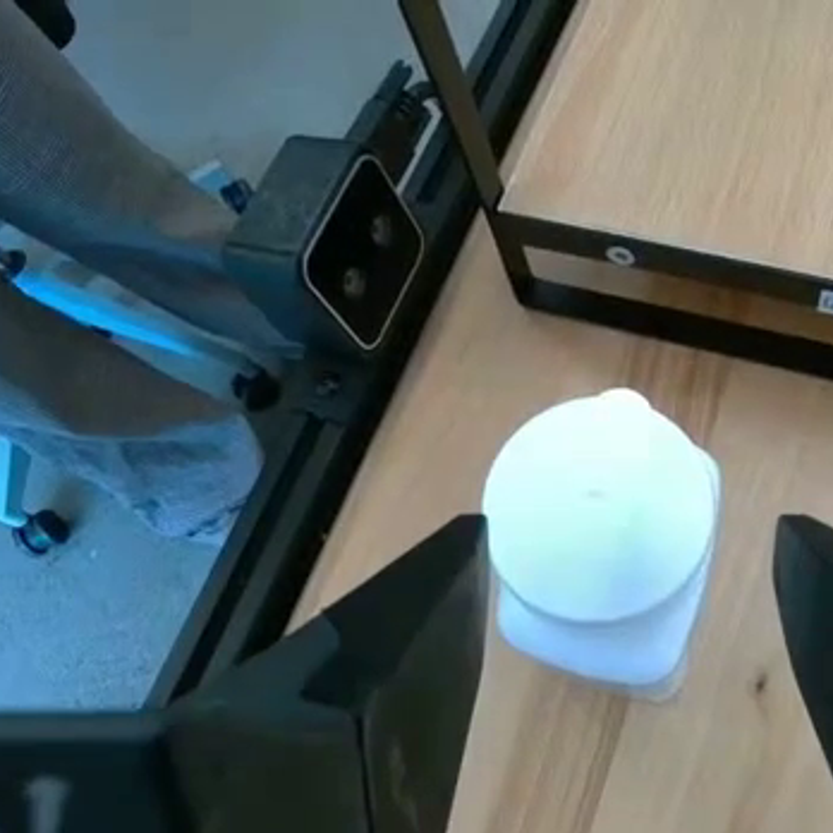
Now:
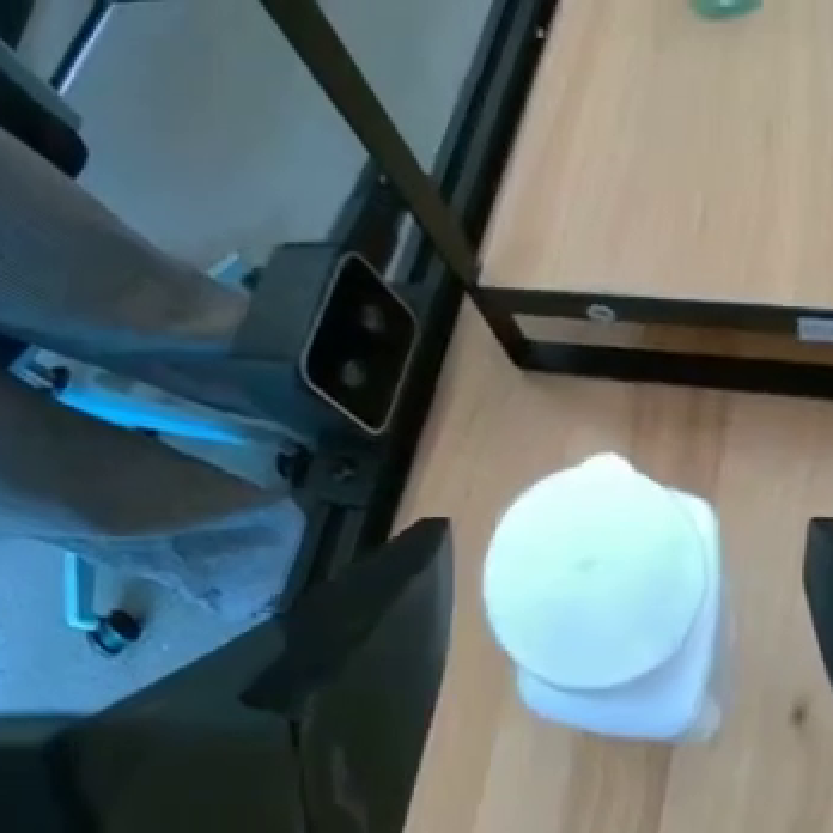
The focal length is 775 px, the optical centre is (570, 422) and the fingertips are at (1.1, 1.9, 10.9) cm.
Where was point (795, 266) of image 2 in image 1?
[826, 237]
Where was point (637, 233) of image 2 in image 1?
[669, 179]
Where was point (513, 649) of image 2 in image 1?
[500, 568]
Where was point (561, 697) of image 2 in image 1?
[537, 624]
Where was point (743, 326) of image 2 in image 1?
[761, 291]
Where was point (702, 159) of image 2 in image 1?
[745, 114]
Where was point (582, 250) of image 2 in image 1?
[610, 188]
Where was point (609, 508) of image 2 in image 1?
[622, 441]
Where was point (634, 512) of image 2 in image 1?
[647, 448]
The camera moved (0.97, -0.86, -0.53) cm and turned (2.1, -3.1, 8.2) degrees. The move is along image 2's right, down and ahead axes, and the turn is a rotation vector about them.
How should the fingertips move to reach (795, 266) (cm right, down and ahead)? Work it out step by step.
In image 1: (826, 237)
Lens distortion: small
With the camera's turn undone = (826, 237) rotated by (-2.1, 3.1, -8.2) degrees = (843, 226)
Disparity in x = 843 - 795 = 48 px
Pixels from centre = 843 - 570 = 273 px
Depth = (focal length * move right - pixels from centre * move ahead) / disparity = (775 * 0.97 - 273 * (-0.53)) / 48 = (751.75 - (-144.69)) / 48 = 896.44 / 48 = 18.7 cm
Right of the camera = (x - centre x) * depth / focal length = (795 - 570) * 18.7 / 775 = 5.4 cm
Down from the camera = (y - centre y) * depth / focal length = (266 - 422) * 18.7 / 775 = -3.8 cm
From the fingertips = (right, down, depth) - fingertips = (5.4, -3.8, 18.7) - (1.1, 1.9, 10.9) = (4.3, -5.7, 7.8) cm
Between the fingers? no
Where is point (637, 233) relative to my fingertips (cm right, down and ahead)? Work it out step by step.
In image 1: (669, 179)
Lens distortion: small
With the camera's turn undone = (669, 179) rotated by (-2.1, 3.1, -8.2) degrees = (677, 194)
Disparity in x = 677 - 637 = 40 px
Pixels from centre = 677 - 570 = 107 px
Depth = (focal length * move right - pixels from centre * move ahead) / disparity = (775 * 0.97 - 107 * (-0.53)) / 40 = (751.75 - (-56.71)) / 40 = 808.46 / 40 = 20.2 cm
Right of the camera = (x - centre x) * depth / focal length = (637 - 570) * 20.2 / 775 = 1.7 cm
Down from the camera = (y - centre y) * depth / focal length = (233 - 422) * 20.2 / 775 = -4.9 cm
From the fingertips = (right, down, depth) - fingertips = (1.7, -4.9, 20.2) - (1.1, 1.9, 10.9) = (0.6, -6.8, 9.3) cm
Between the fingers? no
